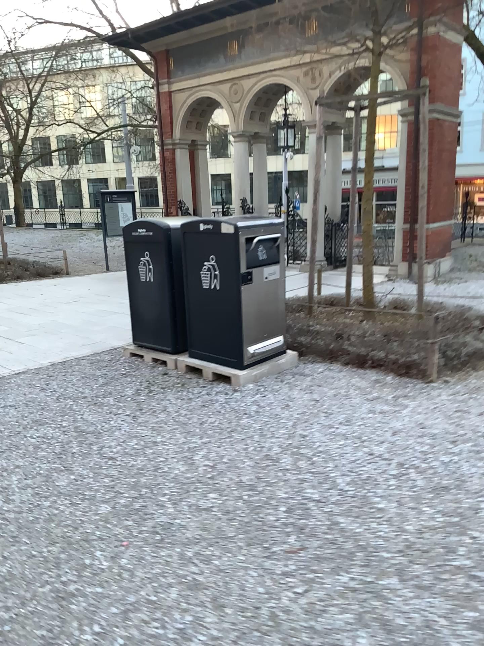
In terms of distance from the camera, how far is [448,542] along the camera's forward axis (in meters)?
2.35

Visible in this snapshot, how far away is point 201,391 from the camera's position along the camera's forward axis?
14.3 feet

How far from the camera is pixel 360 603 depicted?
2.01 m

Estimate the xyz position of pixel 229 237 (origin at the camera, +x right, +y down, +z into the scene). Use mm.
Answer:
(-93, -629, 4273)

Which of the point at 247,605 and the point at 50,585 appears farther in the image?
the point at 50,585

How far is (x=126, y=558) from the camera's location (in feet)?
7.66

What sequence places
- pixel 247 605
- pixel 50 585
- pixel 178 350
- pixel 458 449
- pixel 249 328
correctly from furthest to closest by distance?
1. pixel 178 350
2. pixel 249 328
3. pixel 458 449
4. pixel 50 585
5. pixel 247 605

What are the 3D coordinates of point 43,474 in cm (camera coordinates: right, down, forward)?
(-114, 91, 306)

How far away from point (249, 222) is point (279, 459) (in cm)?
202

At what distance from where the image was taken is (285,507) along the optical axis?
2680 millimetres

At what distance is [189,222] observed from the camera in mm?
4676

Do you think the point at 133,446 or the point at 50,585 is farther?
the point at 133,446

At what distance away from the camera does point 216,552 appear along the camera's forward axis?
2.35 meters

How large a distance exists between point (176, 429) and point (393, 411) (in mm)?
1546

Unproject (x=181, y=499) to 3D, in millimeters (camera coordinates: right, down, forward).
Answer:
(-310, 958, 2785)

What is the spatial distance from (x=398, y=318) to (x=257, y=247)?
4.95 feet

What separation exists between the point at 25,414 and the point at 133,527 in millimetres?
1786

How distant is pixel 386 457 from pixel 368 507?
572 mm

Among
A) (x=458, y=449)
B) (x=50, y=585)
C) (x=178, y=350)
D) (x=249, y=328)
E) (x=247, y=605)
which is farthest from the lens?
(x=178, y=350)

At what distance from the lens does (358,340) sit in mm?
4781

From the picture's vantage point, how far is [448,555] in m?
2.26

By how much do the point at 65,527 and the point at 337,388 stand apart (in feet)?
7.90
